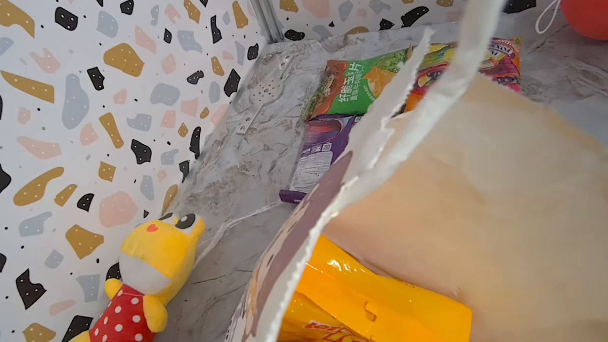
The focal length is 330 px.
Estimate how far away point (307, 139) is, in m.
0.48
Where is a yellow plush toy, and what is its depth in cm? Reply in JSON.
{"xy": [158, 248], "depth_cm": 39.4}
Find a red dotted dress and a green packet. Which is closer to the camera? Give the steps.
Red dotted dress: at (119, 332), depth ≈ 37.3 cm
Green packet: at (356, 81), depth ≈ 49.5 cm
Depths: 37.3 < 49.5
Closer: red dotted dress
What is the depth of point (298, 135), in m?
0.52
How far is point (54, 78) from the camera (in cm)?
41.3
